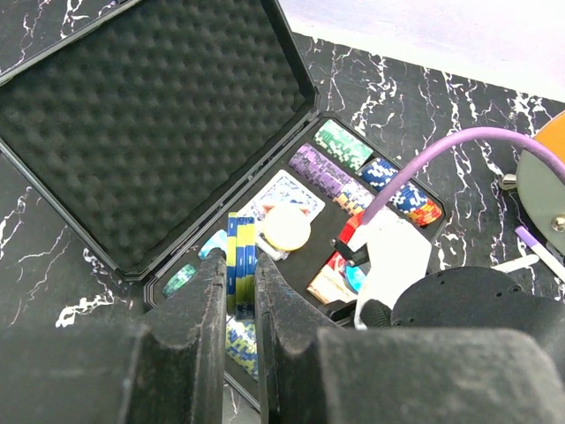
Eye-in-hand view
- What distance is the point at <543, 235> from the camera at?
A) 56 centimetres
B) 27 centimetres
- A
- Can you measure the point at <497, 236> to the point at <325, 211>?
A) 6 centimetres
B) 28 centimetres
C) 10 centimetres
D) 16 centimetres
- B
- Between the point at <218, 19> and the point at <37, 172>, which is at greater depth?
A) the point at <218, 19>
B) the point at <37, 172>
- A
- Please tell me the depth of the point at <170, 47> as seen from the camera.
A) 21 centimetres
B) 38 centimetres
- B
